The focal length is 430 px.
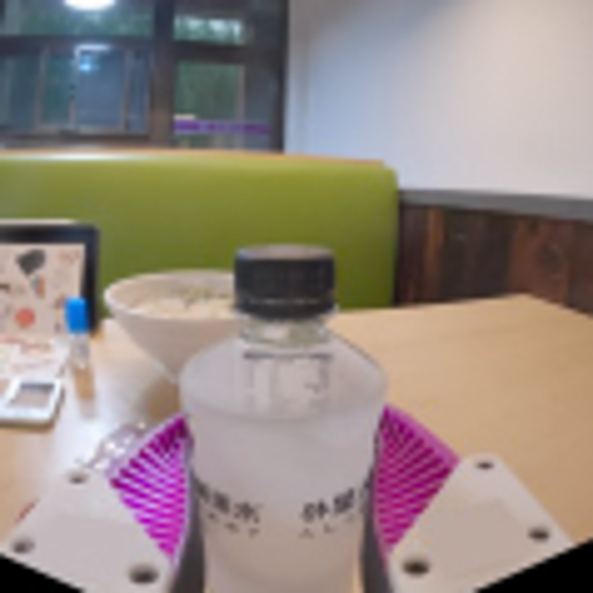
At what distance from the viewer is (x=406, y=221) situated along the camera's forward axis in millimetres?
1322

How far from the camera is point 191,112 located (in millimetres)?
2776

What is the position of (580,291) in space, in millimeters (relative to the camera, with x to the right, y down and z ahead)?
(565, 10, 733)

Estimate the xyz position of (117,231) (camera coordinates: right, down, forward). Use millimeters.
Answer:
(-474, -162, 1074)

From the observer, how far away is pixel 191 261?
1.145 metres

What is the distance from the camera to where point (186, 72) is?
267.8cm

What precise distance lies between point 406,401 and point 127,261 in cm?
89.1

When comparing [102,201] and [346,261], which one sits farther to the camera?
[346,261]

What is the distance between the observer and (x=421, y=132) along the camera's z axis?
1.502 m

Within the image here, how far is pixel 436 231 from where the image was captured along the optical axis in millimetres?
1184

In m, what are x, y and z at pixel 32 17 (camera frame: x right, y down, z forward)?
(-1.854, -1.874, 2.132)

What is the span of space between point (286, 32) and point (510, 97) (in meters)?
2.224

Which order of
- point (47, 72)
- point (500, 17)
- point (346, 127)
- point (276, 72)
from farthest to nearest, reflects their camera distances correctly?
1. point (276, 72)
2. point (47, 72)
3. point (346, 127)
4. point (500, 17)

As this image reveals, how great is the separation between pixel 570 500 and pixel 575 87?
1.008m

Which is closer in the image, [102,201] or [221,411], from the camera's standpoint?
[221,411]

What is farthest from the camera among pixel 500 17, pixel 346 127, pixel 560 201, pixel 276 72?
pixel 276 72

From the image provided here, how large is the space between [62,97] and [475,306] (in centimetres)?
286.1

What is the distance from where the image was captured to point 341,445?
4.02 inches

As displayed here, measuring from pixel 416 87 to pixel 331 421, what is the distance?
65.94 inches

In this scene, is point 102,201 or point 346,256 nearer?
point 102,201

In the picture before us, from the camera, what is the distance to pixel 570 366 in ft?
1.642

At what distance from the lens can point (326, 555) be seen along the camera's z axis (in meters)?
0.113

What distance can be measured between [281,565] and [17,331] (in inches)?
22.09
